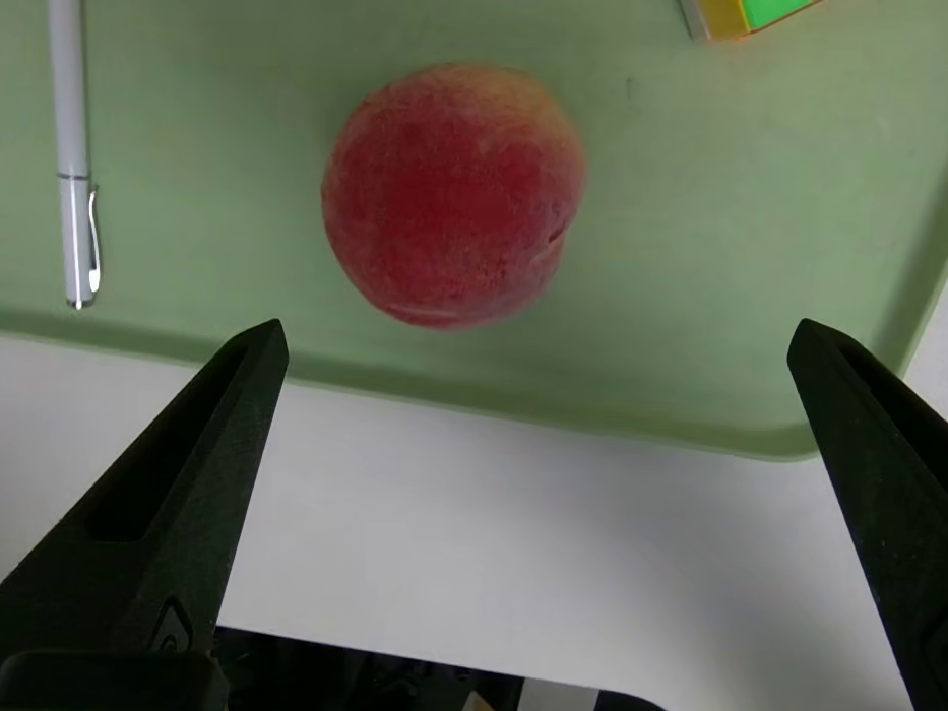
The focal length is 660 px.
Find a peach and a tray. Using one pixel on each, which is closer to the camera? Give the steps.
Peach: pixel (453, 195), depth ≈ 15.2 cm
Tray: pixel (687, 357), depth ≈ 23.5 cm
Depths: 15.2 < 23.5
Answer: peach
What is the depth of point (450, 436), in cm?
25.7
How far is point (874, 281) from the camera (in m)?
0.219
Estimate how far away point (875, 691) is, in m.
0.290
